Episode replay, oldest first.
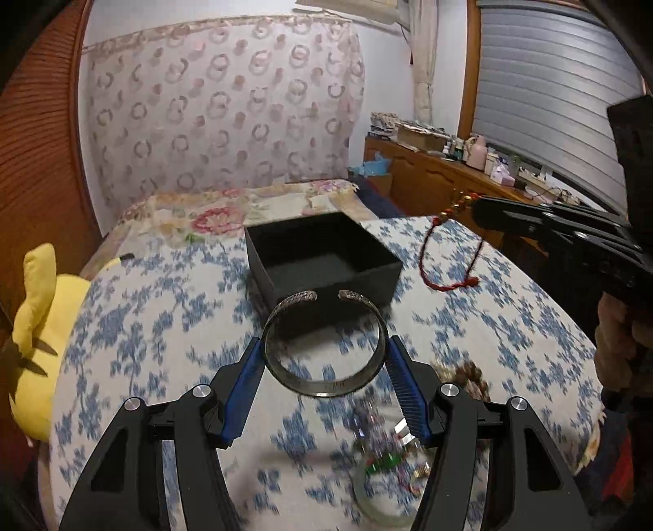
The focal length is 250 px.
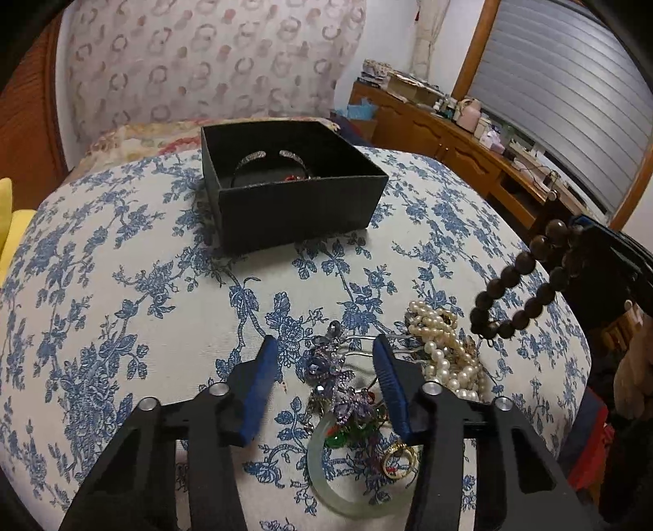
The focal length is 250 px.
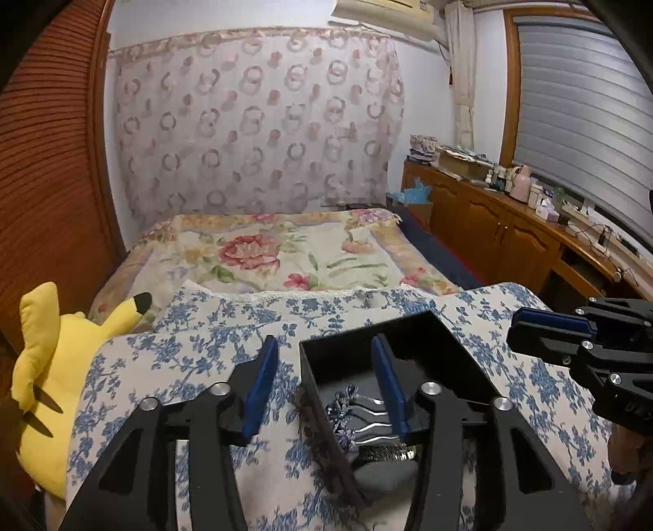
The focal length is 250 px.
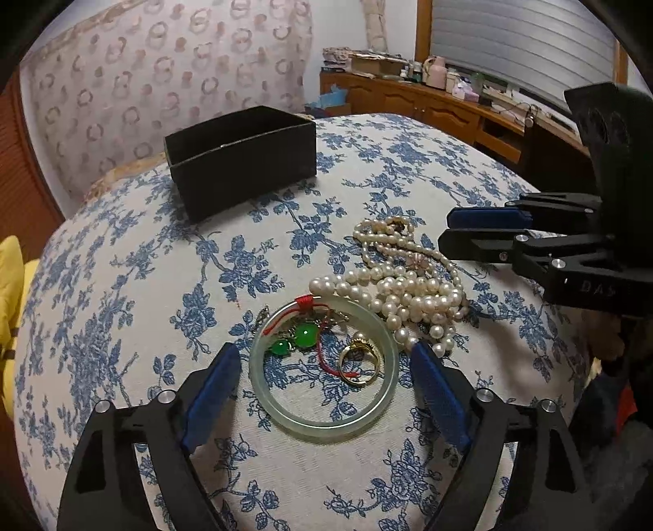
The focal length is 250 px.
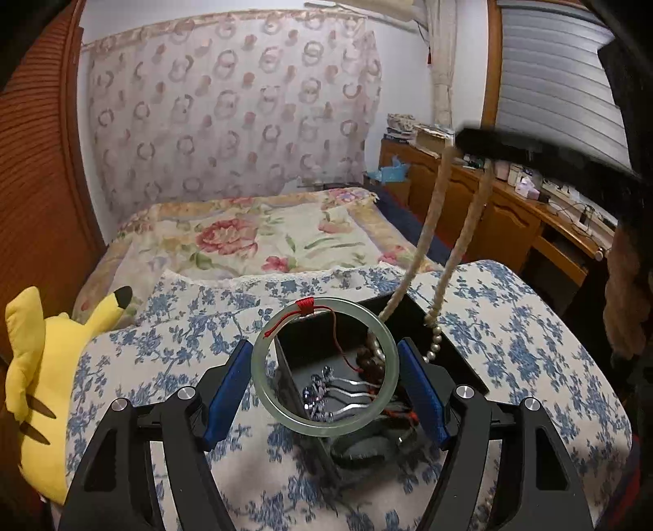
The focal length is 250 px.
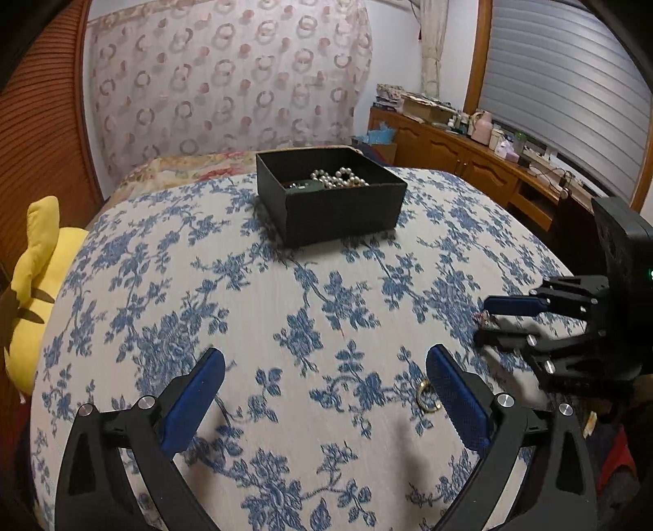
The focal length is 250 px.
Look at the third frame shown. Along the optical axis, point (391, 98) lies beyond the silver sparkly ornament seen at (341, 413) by five feet.
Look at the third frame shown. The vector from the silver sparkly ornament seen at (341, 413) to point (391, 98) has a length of seven feet.
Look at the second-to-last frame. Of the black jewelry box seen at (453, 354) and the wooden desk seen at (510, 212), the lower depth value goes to the black jewelry box.
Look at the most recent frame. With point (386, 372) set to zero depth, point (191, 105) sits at four feet.
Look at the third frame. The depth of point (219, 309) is two feet.
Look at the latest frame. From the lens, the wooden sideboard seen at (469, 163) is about four feet away.
